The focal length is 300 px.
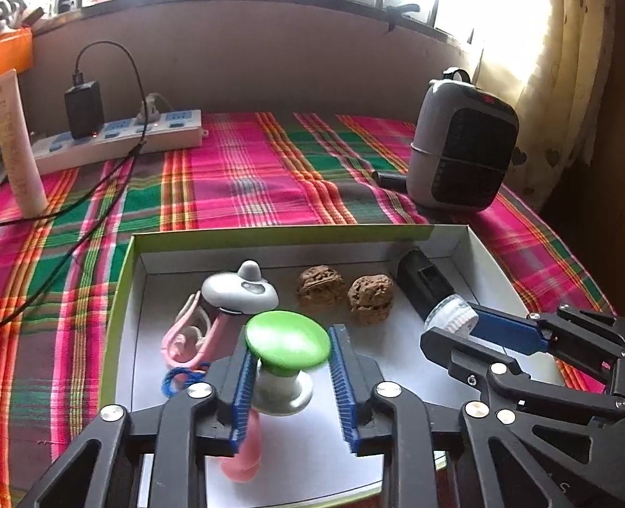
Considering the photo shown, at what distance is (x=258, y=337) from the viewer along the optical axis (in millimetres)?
99

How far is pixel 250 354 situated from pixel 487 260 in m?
0.182

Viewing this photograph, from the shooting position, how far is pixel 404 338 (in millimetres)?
172

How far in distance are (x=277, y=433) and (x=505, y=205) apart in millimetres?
399

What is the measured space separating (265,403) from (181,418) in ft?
0.154

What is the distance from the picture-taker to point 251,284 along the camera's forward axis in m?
0.152

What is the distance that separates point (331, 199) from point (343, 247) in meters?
0.084

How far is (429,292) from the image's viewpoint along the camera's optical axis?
178 millimetres

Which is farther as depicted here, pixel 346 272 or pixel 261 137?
pixel 261 137

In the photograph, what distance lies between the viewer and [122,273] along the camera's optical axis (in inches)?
5.03

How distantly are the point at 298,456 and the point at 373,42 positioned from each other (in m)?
0.617

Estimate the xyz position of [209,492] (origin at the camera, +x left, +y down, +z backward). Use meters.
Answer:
(0.043, 0.105, -0.093)

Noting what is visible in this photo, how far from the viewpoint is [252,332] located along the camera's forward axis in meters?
0.101

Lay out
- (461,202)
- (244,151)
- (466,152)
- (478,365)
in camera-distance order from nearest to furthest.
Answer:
(478,365) → (466,152) → (461,202) → (244,151)

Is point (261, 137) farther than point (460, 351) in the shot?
Yes

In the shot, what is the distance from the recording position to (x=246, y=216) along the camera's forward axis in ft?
0.750

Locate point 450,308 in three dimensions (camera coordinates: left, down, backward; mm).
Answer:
(-71, 27, -137)

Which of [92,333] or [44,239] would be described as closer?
[92,333]

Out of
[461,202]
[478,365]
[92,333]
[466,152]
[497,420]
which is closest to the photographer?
[497,420]

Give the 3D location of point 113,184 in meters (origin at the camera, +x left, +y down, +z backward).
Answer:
(0.197, -0.071, -0.241)

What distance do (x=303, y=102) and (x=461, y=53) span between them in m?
0.418

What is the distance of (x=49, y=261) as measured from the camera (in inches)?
6.32

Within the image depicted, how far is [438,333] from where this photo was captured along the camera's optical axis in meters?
0.132
